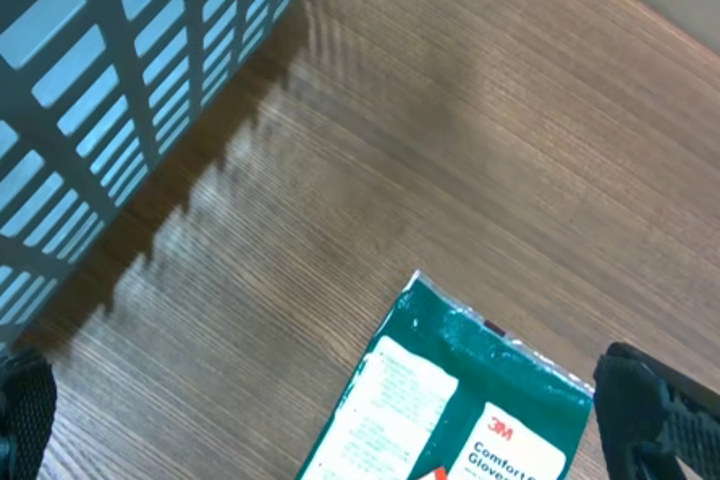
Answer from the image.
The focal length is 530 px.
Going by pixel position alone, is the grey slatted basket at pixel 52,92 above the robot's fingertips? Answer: yes
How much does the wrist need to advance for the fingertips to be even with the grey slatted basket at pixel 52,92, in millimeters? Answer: 76
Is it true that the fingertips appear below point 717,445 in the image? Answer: no
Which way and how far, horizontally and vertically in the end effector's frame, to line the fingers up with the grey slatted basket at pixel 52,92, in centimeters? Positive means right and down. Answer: [-7.9, -3.1]
